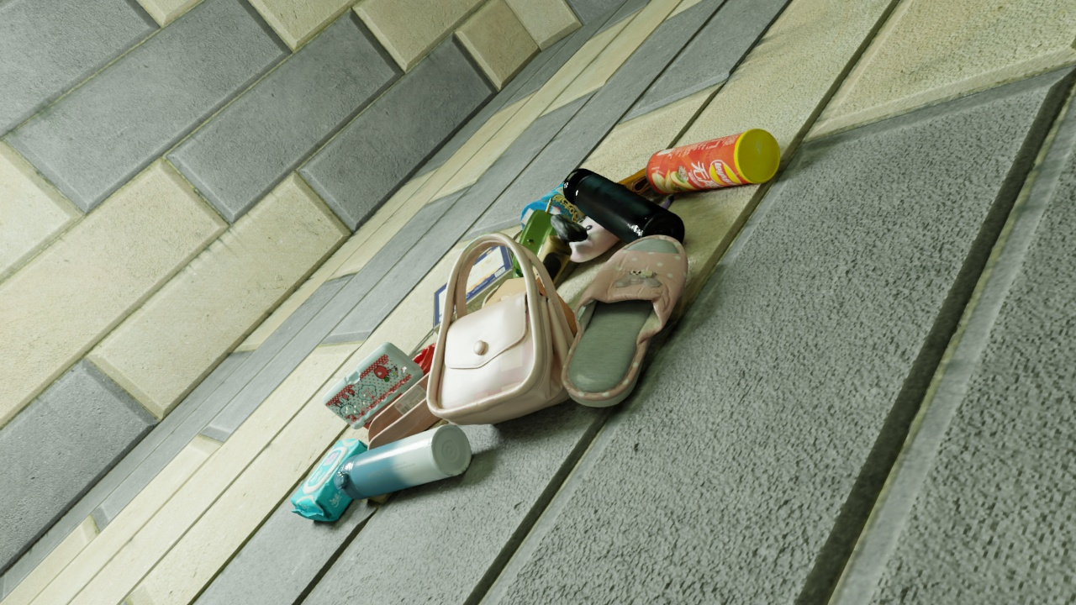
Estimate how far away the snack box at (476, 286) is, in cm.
139.9
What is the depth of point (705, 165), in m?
1.05
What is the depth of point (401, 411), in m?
1.08
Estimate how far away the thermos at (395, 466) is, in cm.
100.3
